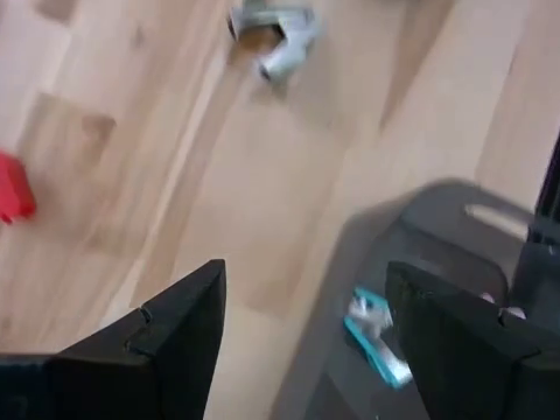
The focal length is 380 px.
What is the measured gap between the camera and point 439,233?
262 millimetres

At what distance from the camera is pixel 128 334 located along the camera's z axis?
62 millimetres

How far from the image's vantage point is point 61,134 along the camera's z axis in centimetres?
21.5

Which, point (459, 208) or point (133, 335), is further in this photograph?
point (459, 208)

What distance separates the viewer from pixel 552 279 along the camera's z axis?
278 mm

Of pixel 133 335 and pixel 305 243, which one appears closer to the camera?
pixel 133 335

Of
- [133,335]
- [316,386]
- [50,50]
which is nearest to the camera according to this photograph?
[133,335]

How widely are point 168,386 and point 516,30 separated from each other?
0.321m

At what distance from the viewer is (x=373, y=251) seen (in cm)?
25.3

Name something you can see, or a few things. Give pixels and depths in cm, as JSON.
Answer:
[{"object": "dark tray", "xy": [434, 253], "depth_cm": 26.1}]

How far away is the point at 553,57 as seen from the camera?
27.7 cm

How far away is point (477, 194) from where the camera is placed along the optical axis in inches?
10.52

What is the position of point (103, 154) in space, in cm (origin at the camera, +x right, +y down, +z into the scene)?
(-10.4, -3.3, 22.0)

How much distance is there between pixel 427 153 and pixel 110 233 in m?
0.211

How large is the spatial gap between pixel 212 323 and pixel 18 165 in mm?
176

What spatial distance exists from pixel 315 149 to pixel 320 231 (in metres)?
0.053

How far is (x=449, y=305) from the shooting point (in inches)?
2.96

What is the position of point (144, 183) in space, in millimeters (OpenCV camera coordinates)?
(-82, -16, 225)
